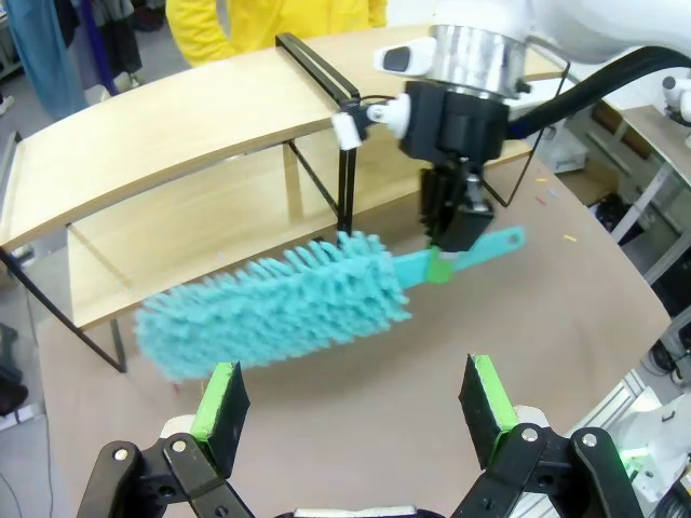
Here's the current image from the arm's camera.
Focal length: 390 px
Which is nearest the camera out of the spot at pixel (x=247, y=77) and the spot at pixel (x=483, y=312)? the spot at pixel (x=247, y=77)
Is the separation between the spot at pixel (x=274, y=149) and the camera under 10 in? no
Depth of the spot at pixel (x=501, y=260) from the viewer? A rough figure will do. approx. 28 in
What depth does the camera see the spot at pixel (x=67, y=291) at? A rough figure will do. approx. 58 in
